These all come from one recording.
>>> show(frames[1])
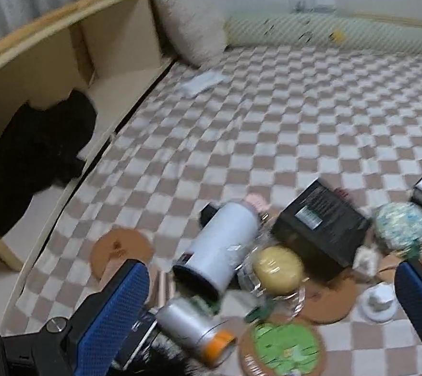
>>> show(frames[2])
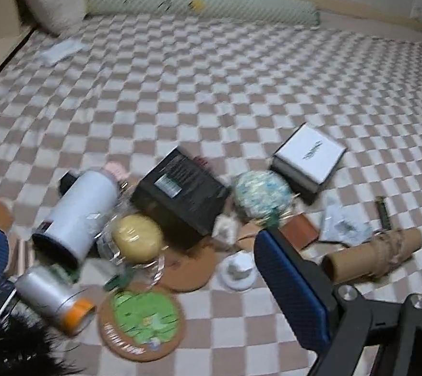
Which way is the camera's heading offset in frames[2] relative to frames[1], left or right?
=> right
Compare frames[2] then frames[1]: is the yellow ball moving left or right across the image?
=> right
